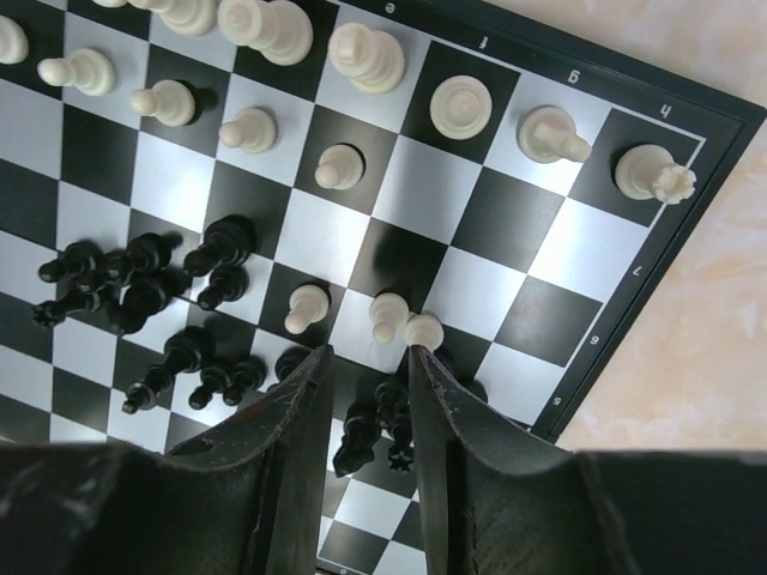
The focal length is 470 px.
Q1. Pulling a string tight with the white pawn at (86, 71) as the anchor and the small cream pawn at (309, 302) as the far end, which way does it stretch in the image, left or right?
A1. right

Q2. Trimming the picture strip by strip from its top, does the small cream pawn at (309, 302) survive longer than the white pawn at (86, 71)?
A2. yes

Q3. For a person standing opposite the camera and facing it, which side of the white pawn at (86, 71) is the small cream pawn at (309, 302) on from their point of view, right or left?
A3. left

Q4. Cutting away the image from the bottom up, is the small cream pawn at (309, 302) gone before the white pawn at (86, 71)?
A4. yes

